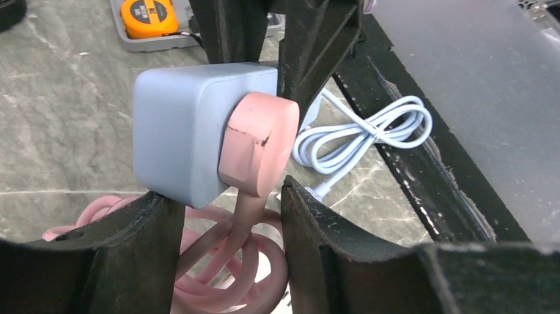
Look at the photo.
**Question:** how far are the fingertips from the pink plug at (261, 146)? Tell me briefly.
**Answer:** My estimate: 5.4 centimeters.

